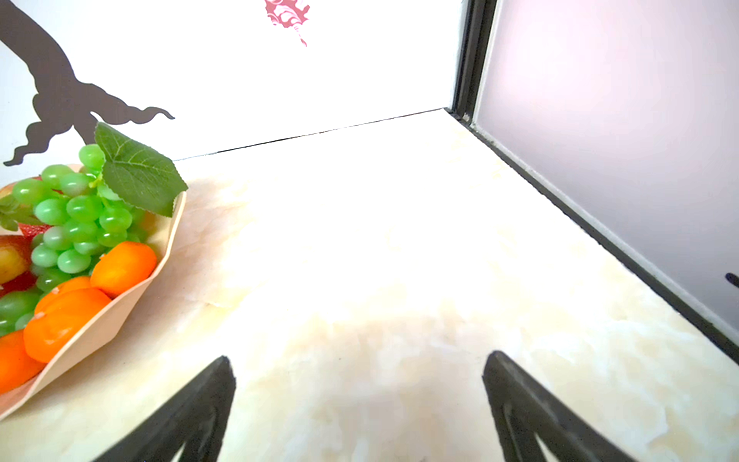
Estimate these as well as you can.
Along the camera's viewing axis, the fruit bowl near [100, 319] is 15.4 centimeters out.
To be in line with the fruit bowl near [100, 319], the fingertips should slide 15.6 centimeters left.
